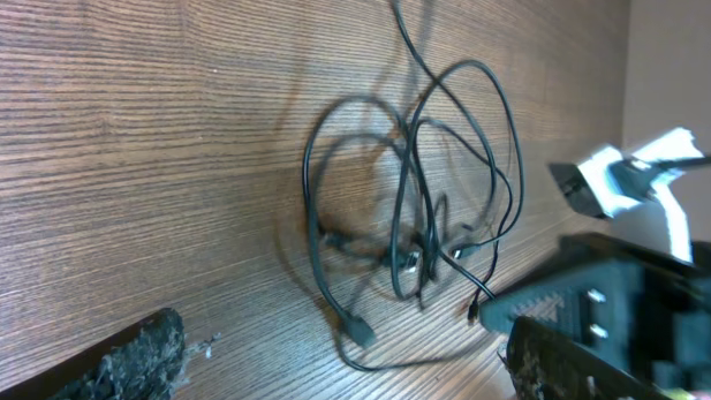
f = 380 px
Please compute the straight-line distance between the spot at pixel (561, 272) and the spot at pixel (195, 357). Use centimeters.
20.5
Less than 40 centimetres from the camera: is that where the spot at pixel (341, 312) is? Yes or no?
yes
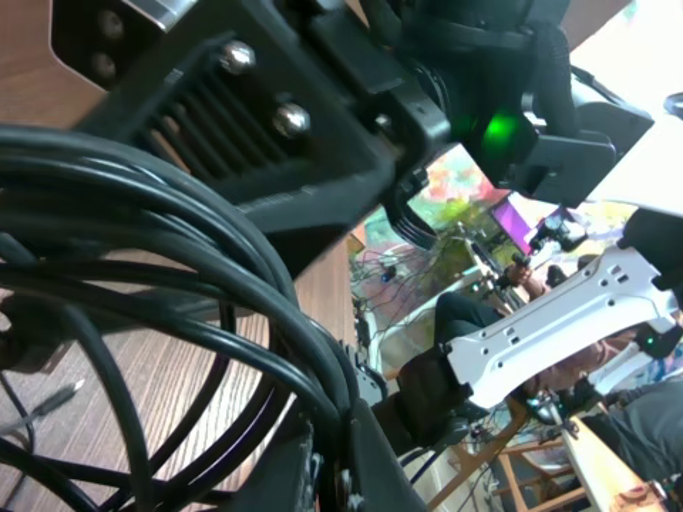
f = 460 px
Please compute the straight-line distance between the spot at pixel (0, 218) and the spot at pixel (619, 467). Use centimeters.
215.8
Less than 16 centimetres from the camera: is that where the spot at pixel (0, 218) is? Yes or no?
yes
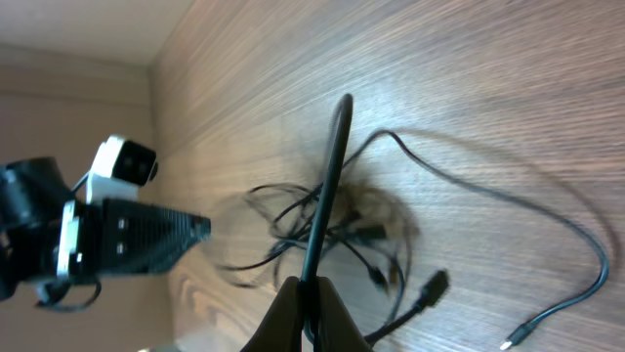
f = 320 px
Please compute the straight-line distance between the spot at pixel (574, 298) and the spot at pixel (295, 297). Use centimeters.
21.0
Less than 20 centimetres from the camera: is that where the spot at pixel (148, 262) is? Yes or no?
no
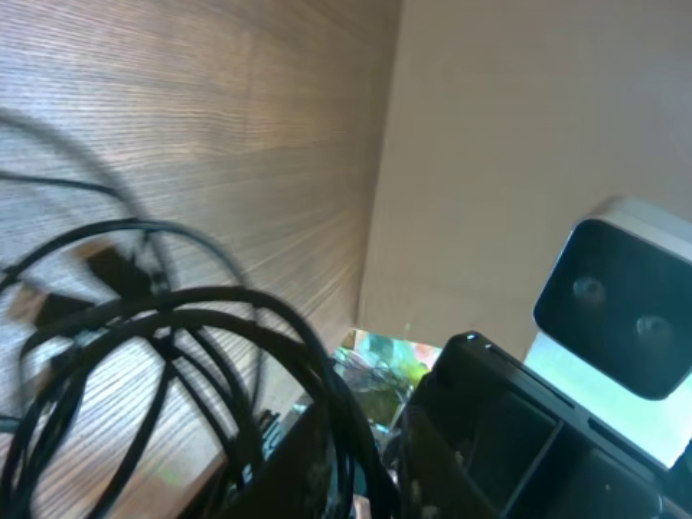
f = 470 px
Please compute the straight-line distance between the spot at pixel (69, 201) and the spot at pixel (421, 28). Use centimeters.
66.7
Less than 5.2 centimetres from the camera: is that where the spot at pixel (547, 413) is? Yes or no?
no
